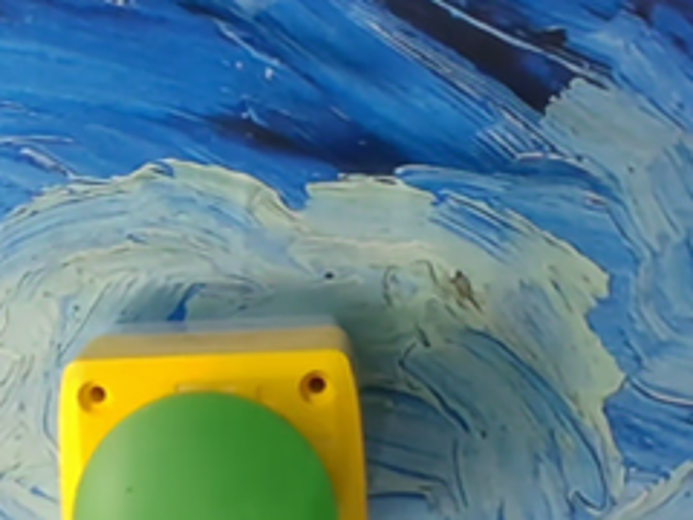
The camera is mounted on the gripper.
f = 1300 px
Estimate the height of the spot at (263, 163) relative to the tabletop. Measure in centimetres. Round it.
0 cm

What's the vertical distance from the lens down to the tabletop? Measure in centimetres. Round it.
36 cm

